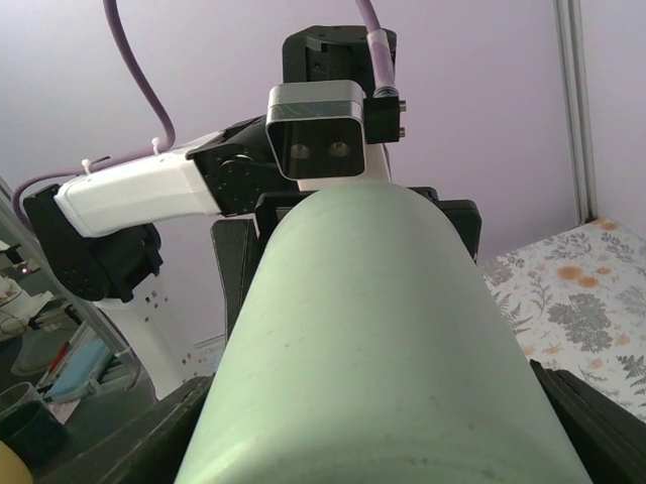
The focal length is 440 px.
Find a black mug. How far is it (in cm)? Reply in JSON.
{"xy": [30, 431], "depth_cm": 75.2}
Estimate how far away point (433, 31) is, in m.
0.720
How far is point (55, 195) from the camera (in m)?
0.391
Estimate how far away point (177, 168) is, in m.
0.336
